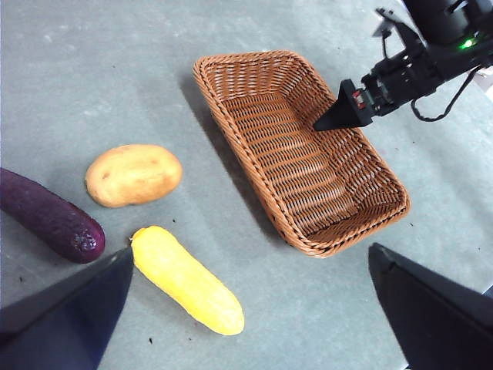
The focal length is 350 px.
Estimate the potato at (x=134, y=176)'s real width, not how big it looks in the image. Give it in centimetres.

Roughly 6 centimetres

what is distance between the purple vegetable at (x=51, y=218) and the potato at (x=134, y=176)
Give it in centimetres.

Roughly 8 centimetres

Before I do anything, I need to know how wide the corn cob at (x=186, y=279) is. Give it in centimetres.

Roughly 4 centimetres

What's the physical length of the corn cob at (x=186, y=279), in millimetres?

Roughly 137 millimetres

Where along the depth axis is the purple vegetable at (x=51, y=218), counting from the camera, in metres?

Roughly 0.31 metres

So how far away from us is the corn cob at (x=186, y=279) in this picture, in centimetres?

Roughly 32 centimetres

